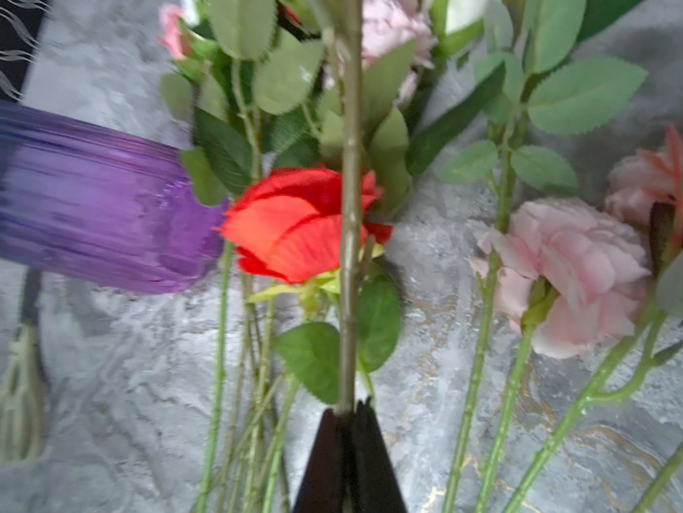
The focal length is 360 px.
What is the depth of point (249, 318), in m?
0.26
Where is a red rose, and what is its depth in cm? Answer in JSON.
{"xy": [296, 228], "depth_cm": 16.0}
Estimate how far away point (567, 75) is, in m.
0.16
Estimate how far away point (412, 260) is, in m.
0.22
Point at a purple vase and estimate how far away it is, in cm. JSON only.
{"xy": [75, 206], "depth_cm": 19.1}
